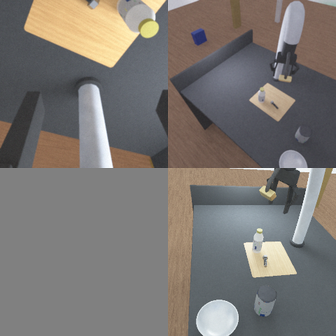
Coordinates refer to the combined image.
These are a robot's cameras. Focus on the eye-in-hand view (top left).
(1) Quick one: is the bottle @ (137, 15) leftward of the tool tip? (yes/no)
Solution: no
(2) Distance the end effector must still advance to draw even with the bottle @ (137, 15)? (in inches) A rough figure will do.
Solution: about 8 in
